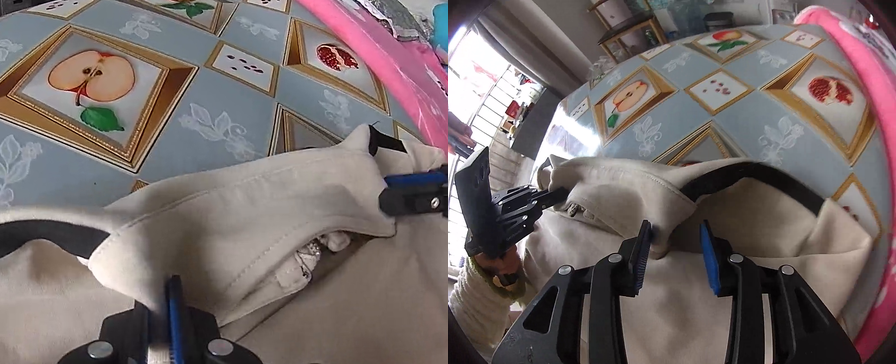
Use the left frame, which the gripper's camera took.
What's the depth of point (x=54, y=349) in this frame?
3.9 inches
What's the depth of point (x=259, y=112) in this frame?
9.8 inches
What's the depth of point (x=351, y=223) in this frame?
6.4 inches
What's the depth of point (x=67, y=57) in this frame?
8.5 inches
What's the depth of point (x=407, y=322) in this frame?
6.2 inches
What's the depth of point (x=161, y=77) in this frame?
9.2 inches
